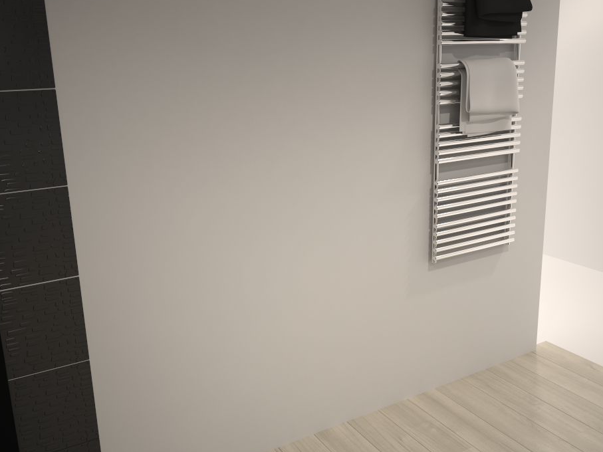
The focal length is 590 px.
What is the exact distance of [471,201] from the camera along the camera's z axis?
2506 millimetres

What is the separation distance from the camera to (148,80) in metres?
1.77

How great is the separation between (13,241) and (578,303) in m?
3.16

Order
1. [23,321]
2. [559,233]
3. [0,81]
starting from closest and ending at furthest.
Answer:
[0,81], [23,321], [559,233]

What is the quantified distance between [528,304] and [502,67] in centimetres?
120

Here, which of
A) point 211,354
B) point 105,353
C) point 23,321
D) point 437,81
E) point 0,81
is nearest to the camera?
point 0,81

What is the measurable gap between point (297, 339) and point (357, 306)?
29 cm

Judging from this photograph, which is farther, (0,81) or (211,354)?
(211,354)

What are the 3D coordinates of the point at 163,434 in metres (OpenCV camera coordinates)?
(-0.48, 0.72, 2.06)

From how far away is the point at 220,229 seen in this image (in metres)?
2.00

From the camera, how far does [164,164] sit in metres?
1.85

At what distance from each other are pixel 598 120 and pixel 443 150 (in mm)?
2118

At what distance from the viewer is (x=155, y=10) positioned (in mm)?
1730

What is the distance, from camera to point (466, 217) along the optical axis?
2.53 metres

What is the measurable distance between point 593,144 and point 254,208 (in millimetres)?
2908

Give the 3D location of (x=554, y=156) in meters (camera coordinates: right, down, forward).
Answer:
(1.82, -0.50, 4.24)

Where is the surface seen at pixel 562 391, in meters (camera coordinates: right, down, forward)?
(1.16, 0.73, 2.66)

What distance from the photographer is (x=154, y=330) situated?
196cm

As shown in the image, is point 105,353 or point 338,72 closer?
point 105,353

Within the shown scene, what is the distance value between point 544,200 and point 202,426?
73.0 inches

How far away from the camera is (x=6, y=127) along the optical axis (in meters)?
1.60

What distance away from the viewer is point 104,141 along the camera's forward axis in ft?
5.71

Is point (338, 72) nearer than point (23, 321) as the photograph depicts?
No
